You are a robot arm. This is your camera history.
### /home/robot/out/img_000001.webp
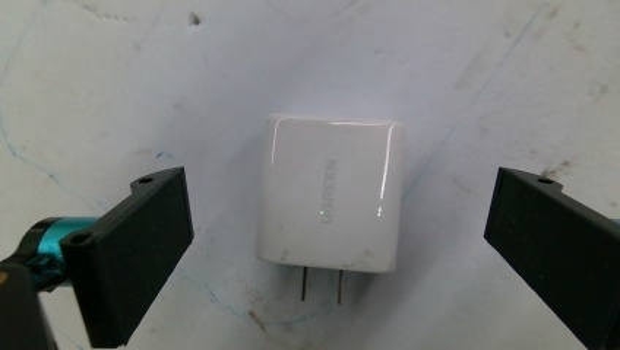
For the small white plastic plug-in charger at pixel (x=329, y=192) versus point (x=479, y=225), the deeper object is point (x=479, y=225).
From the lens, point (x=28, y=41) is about 13 cm away.
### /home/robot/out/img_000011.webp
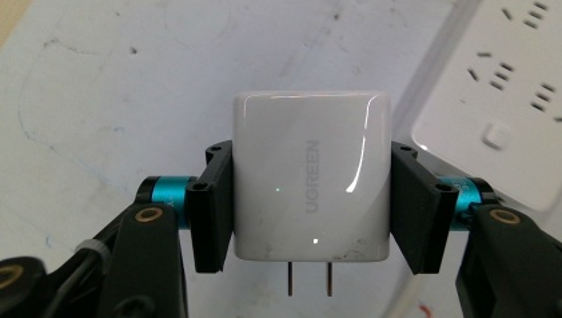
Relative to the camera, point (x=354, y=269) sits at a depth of 19 cm.
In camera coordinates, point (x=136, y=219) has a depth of 7 cm.
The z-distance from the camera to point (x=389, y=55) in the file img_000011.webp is 20 cm.
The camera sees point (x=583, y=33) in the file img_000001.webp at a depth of 12 cm.
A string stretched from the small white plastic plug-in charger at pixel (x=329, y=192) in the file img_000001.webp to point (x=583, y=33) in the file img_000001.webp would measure 12 cm.
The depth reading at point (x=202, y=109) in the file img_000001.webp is 13 cm.
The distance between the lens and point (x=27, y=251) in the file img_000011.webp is 20 cm.
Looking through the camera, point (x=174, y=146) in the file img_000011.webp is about 20 cm away.
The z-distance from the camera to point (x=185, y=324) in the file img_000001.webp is 12 cm.
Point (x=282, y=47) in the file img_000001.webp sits 12 cm from the camera.
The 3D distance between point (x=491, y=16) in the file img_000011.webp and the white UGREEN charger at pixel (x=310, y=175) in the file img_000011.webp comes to 17 cm.
